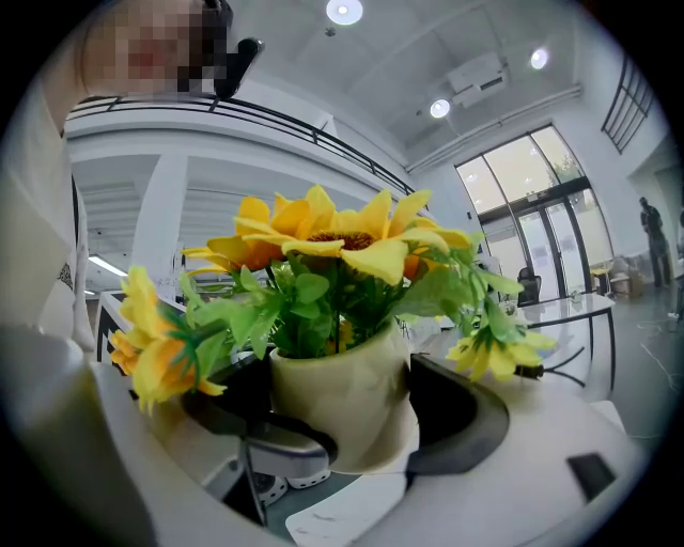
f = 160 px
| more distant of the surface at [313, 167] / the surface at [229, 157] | surface at [313, 167] |
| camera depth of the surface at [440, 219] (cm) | 391 |
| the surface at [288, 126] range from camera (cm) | 161 |
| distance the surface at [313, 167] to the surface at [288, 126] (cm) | 98 |
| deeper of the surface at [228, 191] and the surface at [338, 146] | surface at [338, 146] |
